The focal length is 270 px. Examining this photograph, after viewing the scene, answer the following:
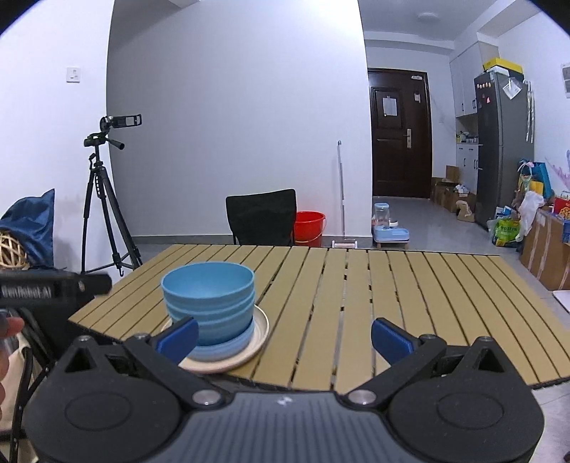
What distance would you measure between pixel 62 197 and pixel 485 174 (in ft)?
11.69

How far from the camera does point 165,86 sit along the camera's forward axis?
1836 mm

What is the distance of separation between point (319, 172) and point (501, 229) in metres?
1.77

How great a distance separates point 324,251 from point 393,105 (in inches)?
150.12

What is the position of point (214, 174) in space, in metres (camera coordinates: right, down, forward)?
(-0.608, -0.702, 2.099)

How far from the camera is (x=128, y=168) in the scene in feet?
7.39

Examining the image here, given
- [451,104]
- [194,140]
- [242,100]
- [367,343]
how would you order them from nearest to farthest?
1. [367,343]
2. [242,100]
3. [194,140]
4. [451,104]

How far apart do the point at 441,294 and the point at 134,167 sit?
2.73m

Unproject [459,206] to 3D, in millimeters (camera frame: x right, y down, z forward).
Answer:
(2129, -632, 2743)

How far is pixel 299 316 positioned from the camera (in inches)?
18.61

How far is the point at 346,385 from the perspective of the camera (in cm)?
31.6

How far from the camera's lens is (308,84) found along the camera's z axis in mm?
1642

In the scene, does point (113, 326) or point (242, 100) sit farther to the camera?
point (242, 100)

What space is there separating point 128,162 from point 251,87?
4.848ft

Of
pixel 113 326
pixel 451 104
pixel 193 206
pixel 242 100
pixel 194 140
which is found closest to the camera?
pixel 113 326

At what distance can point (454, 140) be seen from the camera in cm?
331.6

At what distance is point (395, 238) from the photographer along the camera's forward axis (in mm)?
1939

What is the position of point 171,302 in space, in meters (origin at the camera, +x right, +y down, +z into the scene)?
(-0.152, 0.059, 0.322)

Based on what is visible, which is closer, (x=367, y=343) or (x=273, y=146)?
(x=367, y=343)

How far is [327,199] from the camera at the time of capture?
1971 millimetres

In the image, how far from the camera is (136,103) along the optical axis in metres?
1.95

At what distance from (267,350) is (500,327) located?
427 millimetres

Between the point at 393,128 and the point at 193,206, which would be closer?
the point at 193,206
